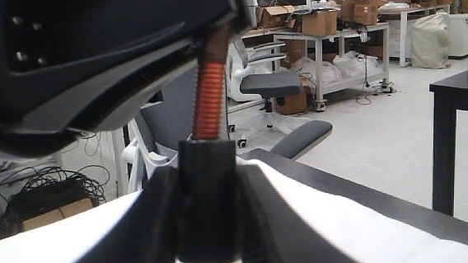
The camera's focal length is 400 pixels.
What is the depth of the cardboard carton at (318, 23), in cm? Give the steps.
Physical size: about 26.9 cm
Endpoints: (302, 23), (336, 23)
Size in the image = 336 - 302 = 34 px
Depth = focal length * physical size / size in the image = 400 * 26.9 / 34 = 316.5 cm
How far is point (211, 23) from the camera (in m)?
0.114
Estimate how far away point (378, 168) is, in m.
2.312
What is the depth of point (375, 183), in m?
2.151
